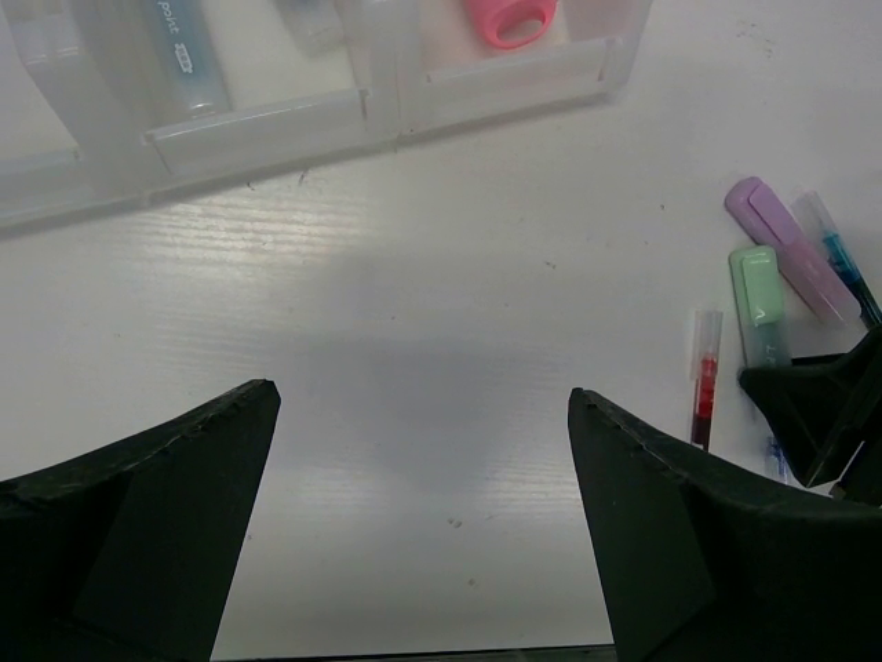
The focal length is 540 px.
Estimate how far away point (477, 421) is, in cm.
31.2
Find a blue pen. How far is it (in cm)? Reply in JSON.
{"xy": [809, 210], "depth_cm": 33.4}
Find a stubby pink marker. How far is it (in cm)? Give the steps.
Pixel: (506, 24)
Opposite edges: (474, 24), (549, 24)
Apparent size = 549 - 474 = 75 px
Real size ≈ 3.7 cm
Depth = focal length · real size / apparent size = 540 · 3.7 / 75 = 26.6 cm
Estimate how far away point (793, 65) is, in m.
0.321
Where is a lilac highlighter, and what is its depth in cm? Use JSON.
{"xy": [754, 206], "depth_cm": 31.2}
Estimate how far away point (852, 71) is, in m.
0.328
